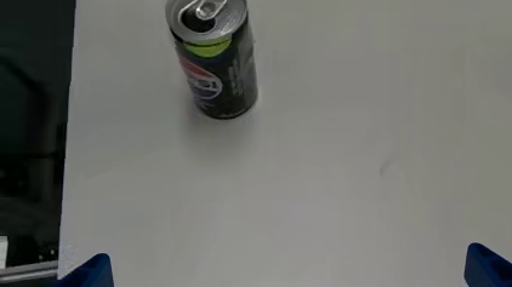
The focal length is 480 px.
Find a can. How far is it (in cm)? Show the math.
Location: (211, 32)
Edge pixels: (177, 55), (253, 43)
Apparent size = √((253 − 177)² + (55 − 43)²) = 77 px
Actual size ≈ 5.1 cm
Depth = focal length × actual size / apparent size = 480 × 5.1 / 77 = 31.8 cm
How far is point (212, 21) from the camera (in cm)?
29.4
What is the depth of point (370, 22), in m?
0.422
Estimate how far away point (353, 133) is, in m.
0.369
